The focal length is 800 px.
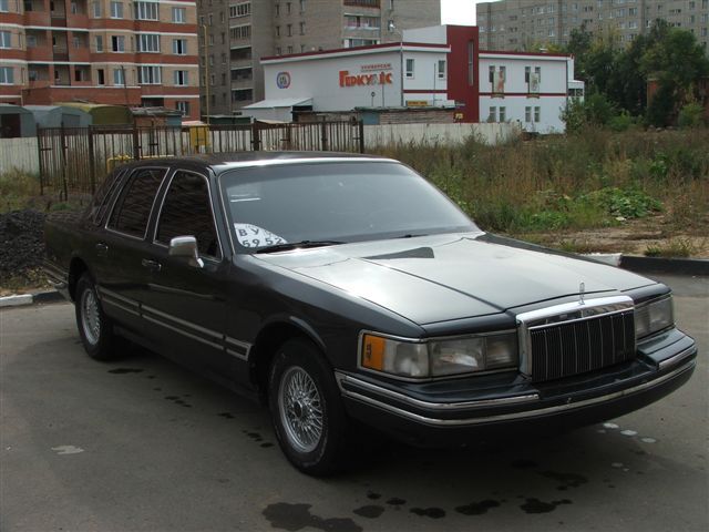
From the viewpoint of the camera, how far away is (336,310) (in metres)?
3.91

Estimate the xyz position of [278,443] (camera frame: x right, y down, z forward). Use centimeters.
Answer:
(-44, 102, 461)

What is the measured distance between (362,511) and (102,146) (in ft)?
52.7

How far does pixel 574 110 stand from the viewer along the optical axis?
3219cm

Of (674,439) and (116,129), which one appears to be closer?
(674,439)

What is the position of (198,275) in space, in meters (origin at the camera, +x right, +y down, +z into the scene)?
(-0.97, 0.06, 4.98)

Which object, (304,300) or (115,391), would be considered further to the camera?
(115,391)

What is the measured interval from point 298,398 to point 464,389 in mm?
1046

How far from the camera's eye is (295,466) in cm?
434

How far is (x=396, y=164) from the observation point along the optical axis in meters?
5.91

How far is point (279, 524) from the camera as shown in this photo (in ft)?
12.3

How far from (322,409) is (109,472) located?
1340mm

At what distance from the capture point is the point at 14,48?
3054 inches

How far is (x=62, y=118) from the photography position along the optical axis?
39281 mm

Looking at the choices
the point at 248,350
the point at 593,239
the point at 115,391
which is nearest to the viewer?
the point at 248,350

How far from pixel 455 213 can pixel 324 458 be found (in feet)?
7.29

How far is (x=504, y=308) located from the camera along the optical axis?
3742mm

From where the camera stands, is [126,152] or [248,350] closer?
[248,350]

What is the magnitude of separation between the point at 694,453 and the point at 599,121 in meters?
20.5

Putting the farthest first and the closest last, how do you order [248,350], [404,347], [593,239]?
[593,239], [248,350], [404,347]

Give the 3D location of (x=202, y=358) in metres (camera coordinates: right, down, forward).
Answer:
(-0.97, 0.59, 5.09)

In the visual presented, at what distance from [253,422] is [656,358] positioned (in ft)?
8.34

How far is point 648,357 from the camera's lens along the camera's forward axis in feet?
13.4
